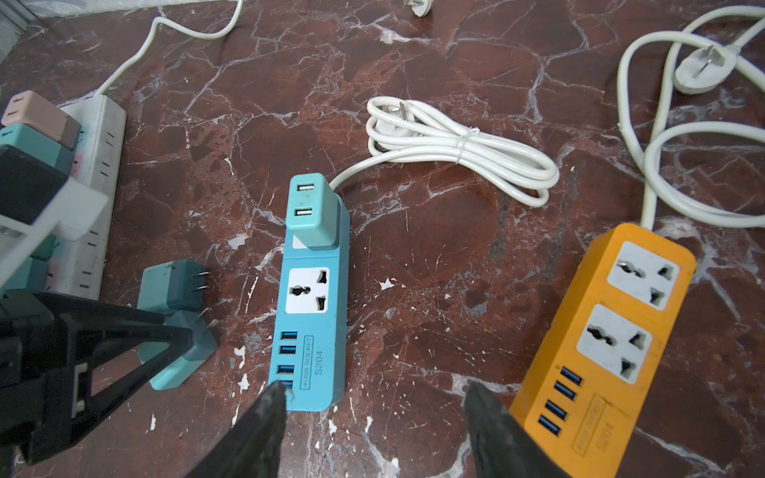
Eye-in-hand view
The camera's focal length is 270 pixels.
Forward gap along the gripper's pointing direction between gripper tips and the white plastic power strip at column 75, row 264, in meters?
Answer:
About 0.159 meters, forward only.
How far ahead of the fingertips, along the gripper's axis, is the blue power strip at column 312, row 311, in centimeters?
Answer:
10.0 centimeters more.
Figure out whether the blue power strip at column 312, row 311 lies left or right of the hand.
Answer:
Left!
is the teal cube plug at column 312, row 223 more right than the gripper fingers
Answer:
nope
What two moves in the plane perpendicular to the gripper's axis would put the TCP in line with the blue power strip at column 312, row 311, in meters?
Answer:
The alignment correction needed for the blue power strip at column 312, row 311 in the gripper's frame is 0.048 meters to the left and 0.050 meters down.
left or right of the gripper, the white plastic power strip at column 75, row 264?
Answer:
My answer: left.
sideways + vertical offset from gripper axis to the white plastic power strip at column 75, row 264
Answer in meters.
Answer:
Move the gripper 0.290 meters to the left and 0.047 meters down.
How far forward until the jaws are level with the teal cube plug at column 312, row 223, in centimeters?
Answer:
10.4 centimeters.
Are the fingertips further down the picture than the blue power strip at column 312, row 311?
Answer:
Yep.
